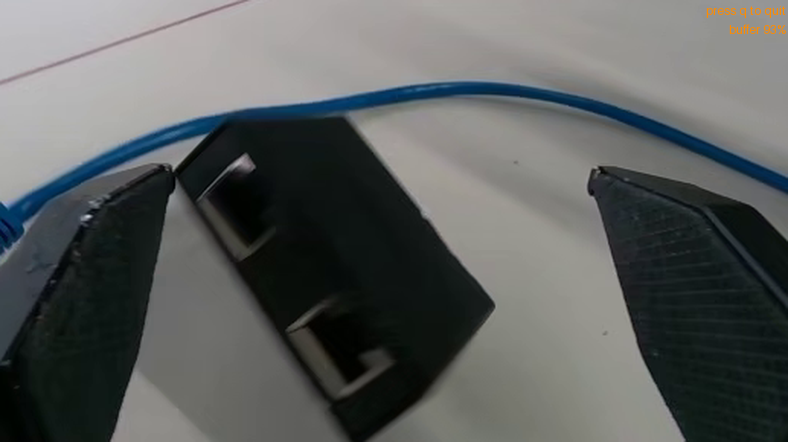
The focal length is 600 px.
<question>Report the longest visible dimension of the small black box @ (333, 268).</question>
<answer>approximately 2.3 inches</answer>
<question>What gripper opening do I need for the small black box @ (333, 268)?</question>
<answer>approximately 1.3 inches</answer>
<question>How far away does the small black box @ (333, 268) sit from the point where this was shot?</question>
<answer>approximately 4.1 inches</answer>
